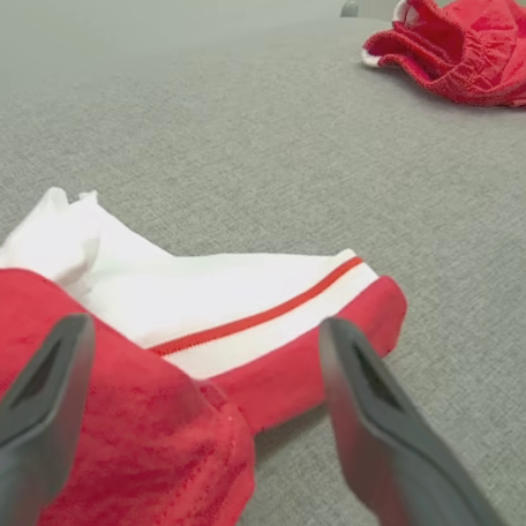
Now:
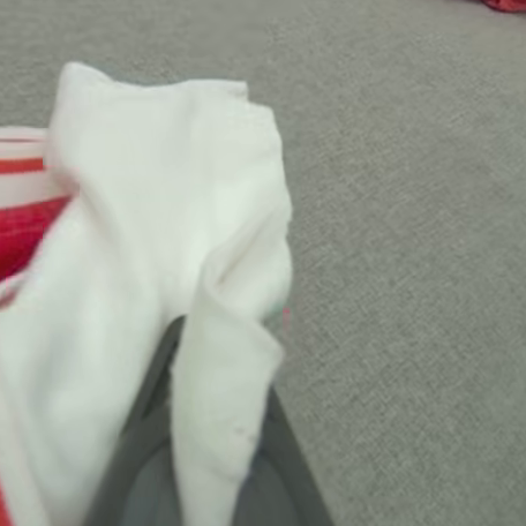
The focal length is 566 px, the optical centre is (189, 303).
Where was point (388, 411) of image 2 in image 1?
[493, 497]
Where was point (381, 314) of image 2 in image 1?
[473, 409]
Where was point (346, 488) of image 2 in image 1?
out of view
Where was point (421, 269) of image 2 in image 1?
[505, 364]
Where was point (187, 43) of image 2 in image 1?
[268, 201]
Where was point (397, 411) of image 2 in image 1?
[502, 496]
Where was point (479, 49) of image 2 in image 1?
out of view
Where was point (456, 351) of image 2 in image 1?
out of view
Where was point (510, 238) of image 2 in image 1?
out of view
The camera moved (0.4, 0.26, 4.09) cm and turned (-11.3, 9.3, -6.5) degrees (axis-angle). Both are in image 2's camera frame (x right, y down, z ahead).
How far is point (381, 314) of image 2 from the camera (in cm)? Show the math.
In image 1: (473, 409)
Lens distortion: small
Corrected for the turn = (473, 409) rotated by (11.3, -9.3, 6.5) degrees = (355, 317)
Parallax in x = 355 - 381 = -26 px
Pixels from centre = 355 - 189 = 166 px
Depth = (focal length × move right - pixels from centre × move ahead) / parallax = (566 × 0.4 - 166 × 4.09) / (-26) = (226.4 - 678.94) / (-26) = -452.54 / (-26) = 17.4 cm
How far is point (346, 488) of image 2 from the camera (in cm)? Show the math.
In image 1: out of view, so can't triangulate
Depth by eye ≈ 14.9 cm
